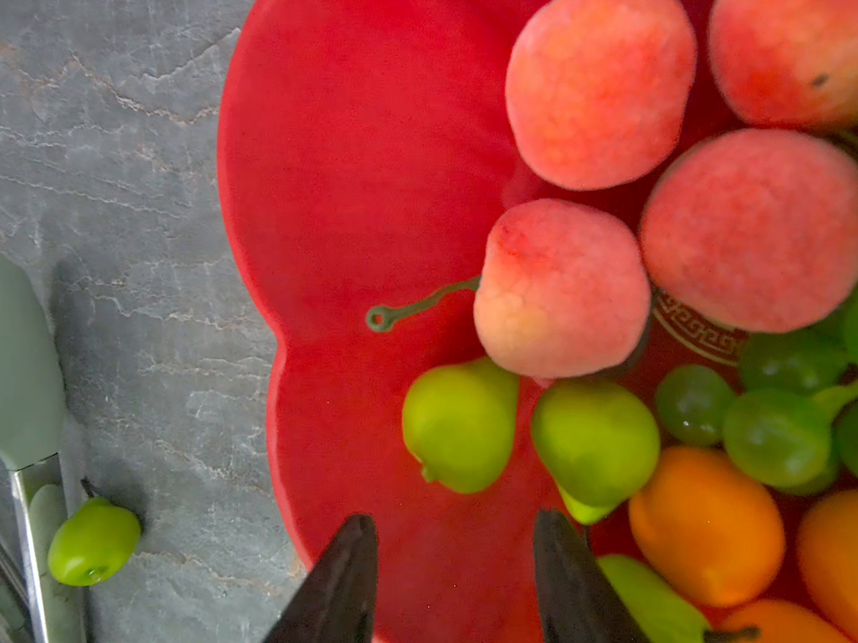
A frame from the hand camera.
Prompt: Shift the hand to face the red scalloped fruit bowl at pixel column 370, row 172: how much over and up or down?
Response: Left: 0.023 metres, then up: 0.063 metres.

Prompt: How far ahead along the tool axis is the red scalloped fruit bowl at pixel column 370, row 172 from the TCP?
Response: 0.051 metres.

